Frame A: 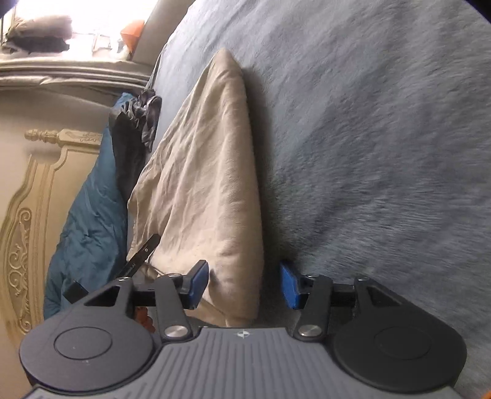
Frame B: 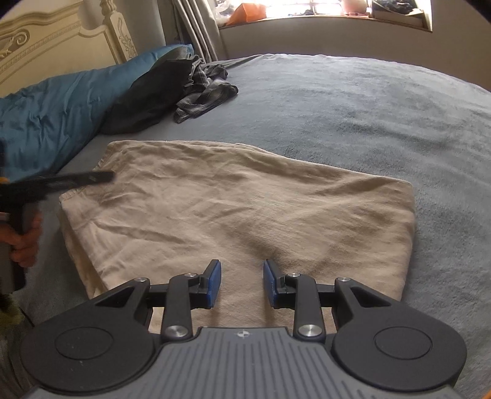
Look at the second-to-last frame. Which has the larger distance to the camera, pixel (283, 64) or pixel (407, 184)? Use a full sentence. Between pixel (283, 64) and pixel (407, 184), the greater distance from the camera belongs to pixel (283, 64).
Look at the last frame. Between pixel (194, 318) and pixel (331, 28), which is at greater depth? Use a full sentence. Of pixel (194, 318) and pixel (331, 28), the one with the larger depth is pixel (331, 28).
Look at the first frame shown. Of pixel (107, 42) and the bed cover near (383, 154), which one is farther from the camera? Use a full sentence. Of the bed cover near (383, 154) and pixel (107, 42), the one farther from the camera is pixel (107, 42).
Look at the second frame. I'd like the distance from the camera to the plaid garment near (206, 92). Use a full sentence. The plaid garment near (206, 92) sits 46.6 centimeters from the camera.
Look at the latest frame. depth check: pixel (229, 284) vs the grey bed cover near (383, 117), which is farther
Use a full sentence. When pixel (229, 284) and the grey bed cover near (383, 117) are compared by camera distance, the farther is the grey bed cover near (383, 117).
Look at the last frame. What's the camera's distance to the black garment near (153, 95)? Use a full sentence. Looking through the camera, the black garment near (153, 95) is about 48.1 centimeters away.
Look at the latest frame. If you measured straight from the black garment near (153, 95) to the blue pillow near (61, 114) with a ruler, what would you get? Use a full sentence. The segment joining the black garment near (153, 95) and the blue pillow near (61, 114) has a length of 31.5 centimeters.
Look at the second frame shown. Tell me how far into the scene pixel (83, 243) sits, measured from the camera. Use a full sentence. In camera coordinates, pixel (83, 243) has a depth of 22.4 centimeters.
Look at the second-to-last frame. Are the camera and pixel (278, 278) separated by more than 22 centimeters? no
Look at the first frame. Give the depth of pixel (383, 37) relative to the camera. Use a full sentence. The z-distance from the camera to pixel (383, 37) is 9.6 centimeters.
